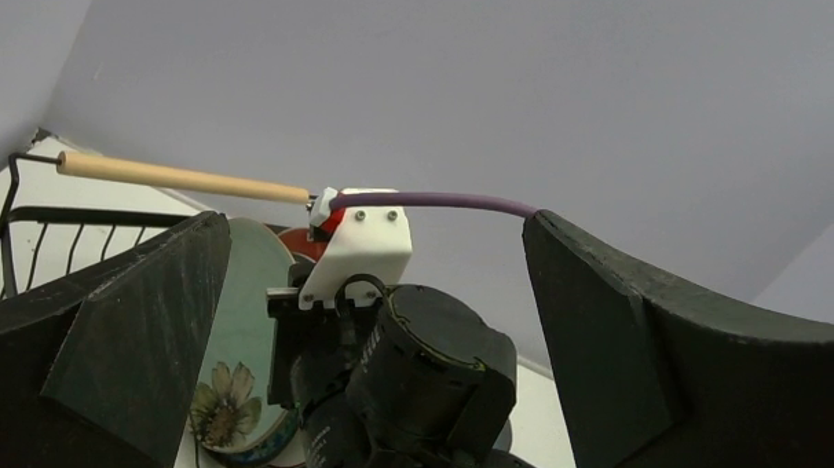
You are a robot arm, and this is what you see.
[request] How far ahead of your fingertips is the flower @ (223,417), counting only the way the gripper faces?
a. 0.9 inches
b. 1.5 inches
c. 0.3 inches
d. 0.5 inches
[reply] b
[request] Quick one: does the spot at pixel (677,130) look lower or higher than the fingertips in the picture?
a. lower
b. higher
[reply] b
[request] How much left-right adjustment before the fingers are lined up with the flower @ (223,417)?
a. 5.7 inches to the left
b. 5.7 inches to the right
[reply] a
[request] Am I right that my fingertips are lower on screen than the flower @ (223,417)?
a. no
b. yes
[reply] a
